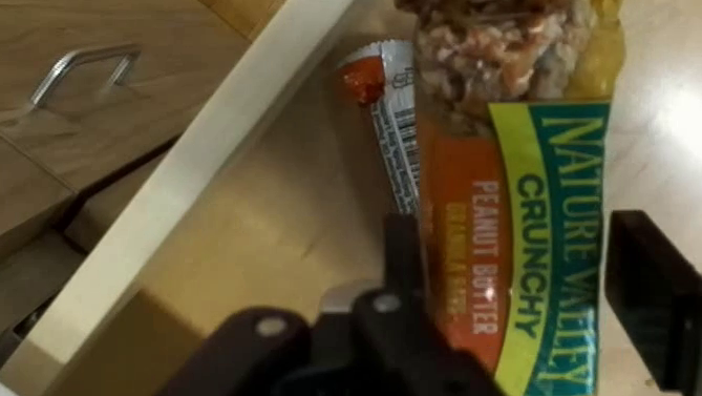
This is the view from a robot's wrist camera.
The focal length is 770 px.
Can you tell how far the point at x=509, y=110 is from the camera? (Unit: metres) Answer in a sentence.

Along the camera's viewing axis, the point at x=509, y=110 is 0.151 metres out.

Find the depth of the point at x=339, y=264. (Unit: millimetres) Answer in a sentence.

The point at x=339, y=264 lies at roughly 288 millimetres from the camera.

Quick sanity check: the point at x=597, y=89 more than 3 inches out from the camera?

yes

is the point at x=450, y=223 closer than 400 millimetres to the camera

yes

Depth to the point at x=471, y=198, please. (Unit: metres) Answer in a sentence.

In camera coordinates, the point at x=471, y=198 has a depth of 0.156 metres.

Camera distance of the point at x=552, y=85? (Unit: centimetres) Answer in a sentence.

The point at x=552, y=85 appears at a camera distance of 15.0 centimetres.

